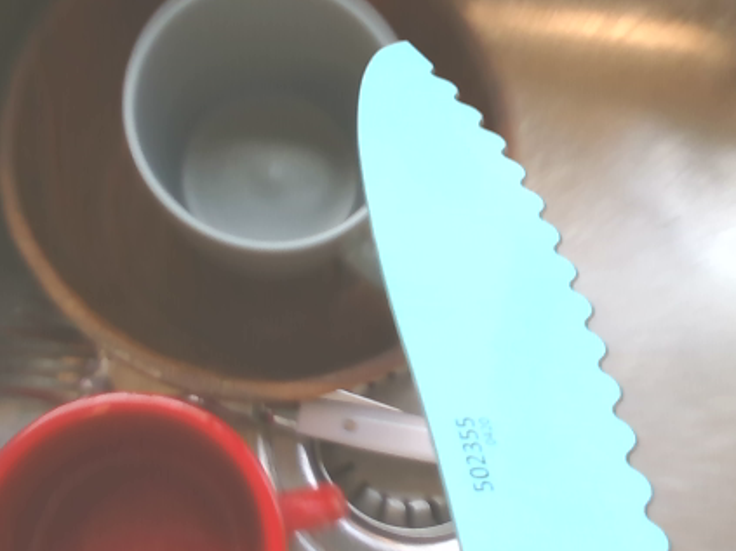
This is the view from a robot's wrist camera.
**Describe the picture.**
A light blue, knife-like piece with a wavy edge is held over a metal sink containing a red mug, a brown bowl with a grey mug in it, and a white-handled utensil near the drain.

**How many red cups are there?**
Just one

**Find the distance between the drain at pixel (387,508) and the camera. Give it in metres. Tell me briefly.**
Somewhere near 0.388 m.

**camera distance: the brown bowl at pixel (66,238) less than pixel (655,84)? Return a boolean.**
True

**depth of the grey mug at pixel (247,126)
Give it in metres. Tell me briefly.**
0.376 m.

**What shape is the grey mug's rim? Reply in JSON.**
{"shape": "round"}

